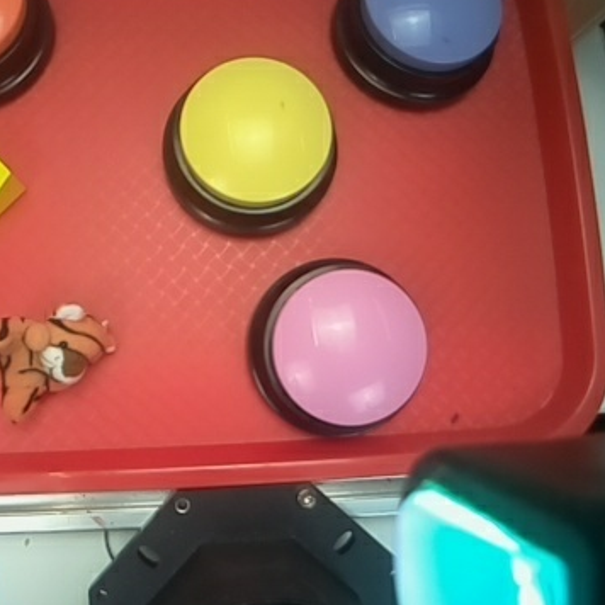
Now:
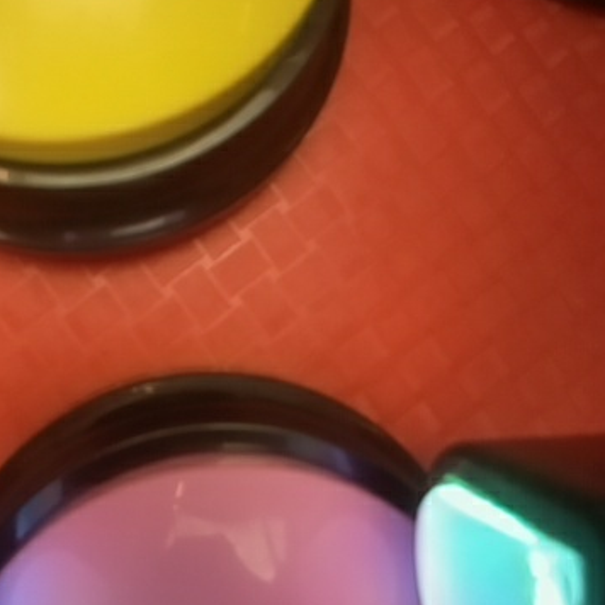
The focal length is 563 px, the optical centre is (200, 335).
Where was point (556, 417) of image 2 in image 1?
[438, 258]
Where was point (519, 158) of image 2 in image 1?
[404, 172]
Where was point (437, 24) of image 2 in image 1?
[366, 134]
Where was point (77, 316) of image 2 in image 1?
[267, 253]
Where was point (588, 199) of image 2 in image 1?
[434, 180]
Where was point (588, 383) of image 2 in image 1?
[449, 244]
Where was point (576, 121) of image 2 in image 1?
[425, 154]
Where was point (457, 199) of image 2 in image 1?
[385, 191]
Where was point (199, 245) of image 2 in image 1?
[302, 223]
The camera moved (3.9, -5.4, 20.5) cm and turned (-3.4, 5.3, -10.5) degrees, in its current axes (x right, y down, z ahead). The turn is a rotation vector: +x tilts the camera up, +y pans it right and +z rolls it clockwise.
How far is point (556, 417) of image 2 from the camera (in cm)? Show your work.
Same point in image 1: (438, 258)
Lens distortion: too large to triangulate
Depth ~ 10.7 cm
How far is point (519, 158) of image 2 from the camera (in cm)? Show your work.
Same point in image 1: (404, 172)
Lens distortion: too large to triangulate
Depth ~ 10.5 cm
